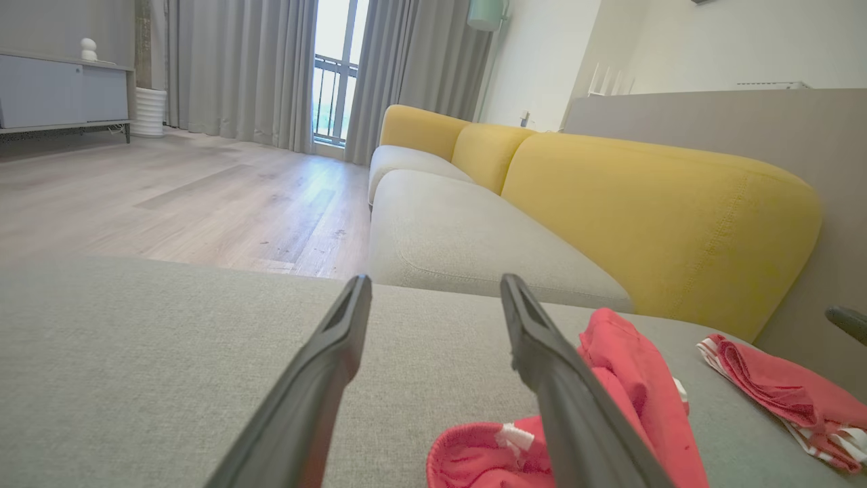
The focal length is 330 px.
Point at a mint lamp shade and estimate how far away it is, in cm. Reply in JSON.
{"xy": [483, 17], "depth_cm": 275.1}
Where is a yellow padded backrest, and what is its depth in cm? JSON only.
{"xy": [693, 221], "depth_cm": 68.2}
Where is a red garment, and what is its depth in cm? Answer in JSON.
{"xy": [485, 455], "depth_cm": 18.8}
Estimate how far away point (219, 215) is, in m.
1.436
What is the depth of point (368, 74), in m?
3.239
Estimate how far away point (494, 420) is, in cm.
24.8
